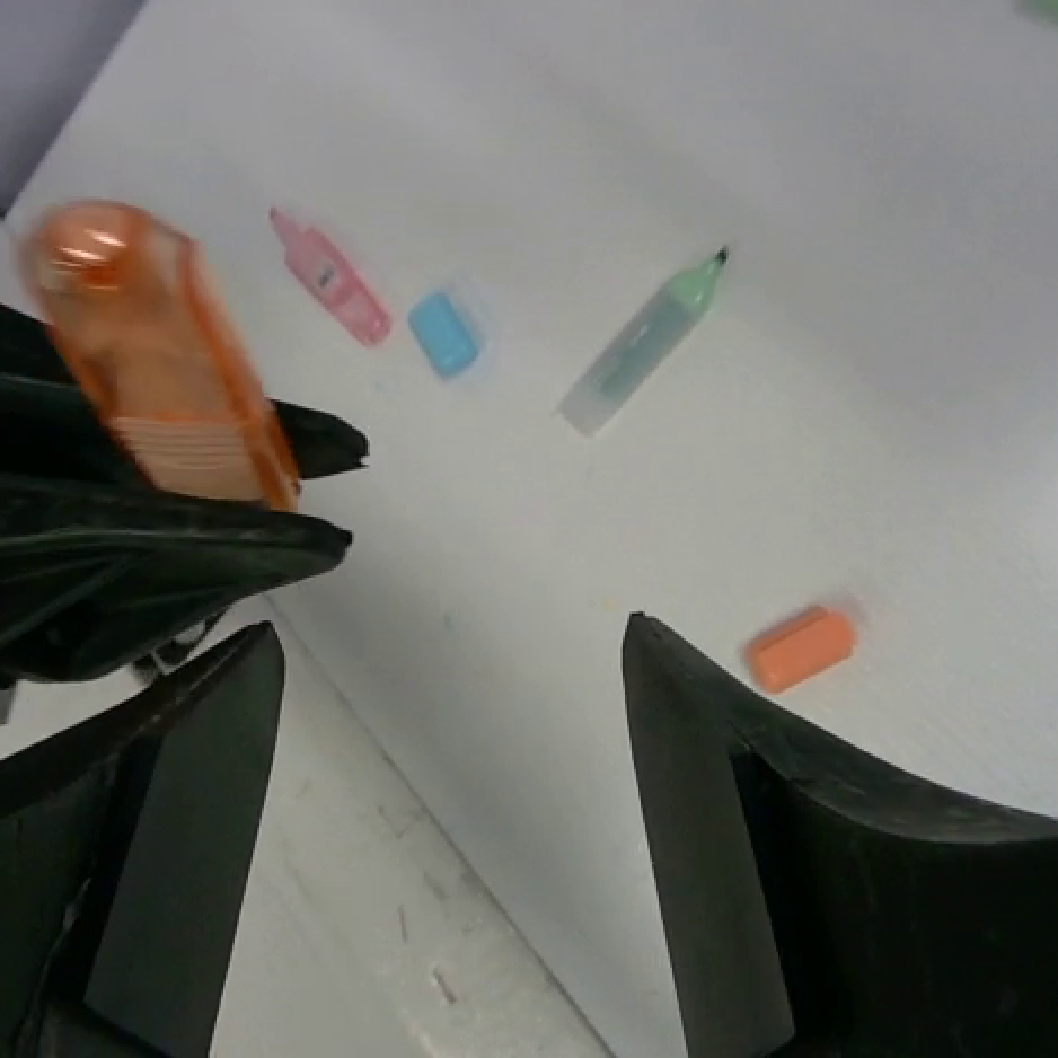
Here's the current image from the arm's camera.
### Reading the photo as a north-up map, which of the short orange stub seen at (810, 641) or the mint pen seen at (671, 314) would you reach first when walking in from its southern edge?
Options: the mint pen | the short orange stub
the short orange stub

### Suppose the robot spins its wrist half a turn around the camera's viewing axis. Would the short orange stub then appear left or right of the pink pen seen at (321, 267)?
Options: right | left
left

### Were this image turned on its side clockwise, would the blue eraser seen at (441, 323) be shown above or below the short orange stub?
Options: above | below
above

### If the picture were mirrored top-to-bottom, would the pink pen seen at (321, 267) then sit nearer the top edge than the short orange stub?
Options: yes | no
no

